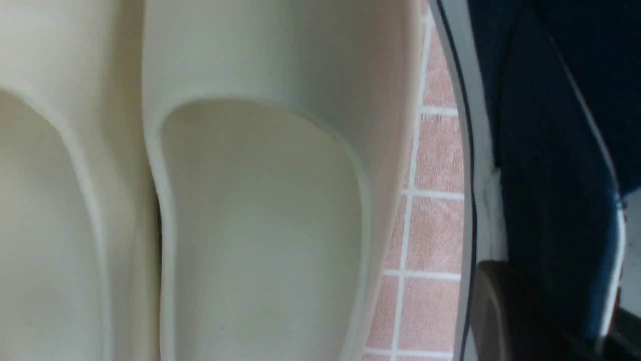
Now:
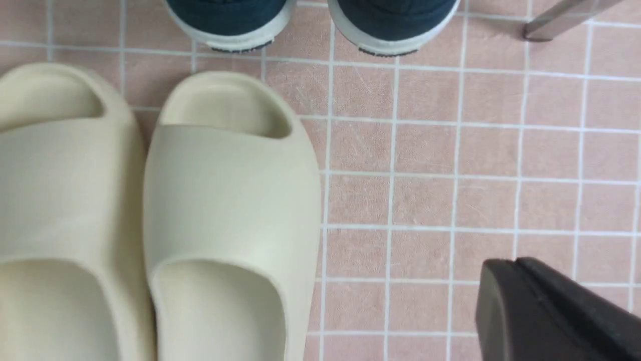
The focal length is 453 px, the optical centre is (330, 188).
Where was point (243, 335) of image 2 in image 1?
[282, 255]
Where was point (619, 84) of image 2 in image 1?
out of view
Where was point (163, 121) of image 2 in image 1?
out of view
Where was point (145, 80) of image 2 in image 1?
out of view
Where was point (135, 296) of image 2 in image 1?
[128, 184]
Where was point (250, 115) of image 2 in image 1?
out of view
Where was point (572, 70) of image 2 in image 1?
out of view
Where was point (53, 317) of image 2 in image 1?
[14, 214]
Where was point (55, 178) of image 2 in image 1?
out of view
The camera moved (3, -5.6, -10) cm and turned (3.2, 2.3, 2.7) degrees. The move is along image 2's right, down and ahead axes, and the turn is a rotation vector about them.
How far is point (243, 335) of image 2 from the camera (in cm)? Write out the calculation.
In image 1: (282, 255)
Lens distortion: small
With the camera's turn undone = (282, 255) rotated by (-3.2, -2.3, -2.7) degrees = (267, 284)
Disparity in y = 284 - 335 = -51 px
Pixels from centre = 284 - 188 = 96 px
Depth = (focal length × move down - pixels from centre × move ahead) / disparity = (453 × (-5.6) - 96 × (-10)) / (-51) = (-2536.8 - (-960)) / (-51) = -1576.8 / (-51) = 30.9 cm
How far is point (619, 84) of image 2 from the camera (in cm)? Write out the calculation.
In image 1: out of view, so can't triangulate
Depth by eye ≈ 34.2 cm
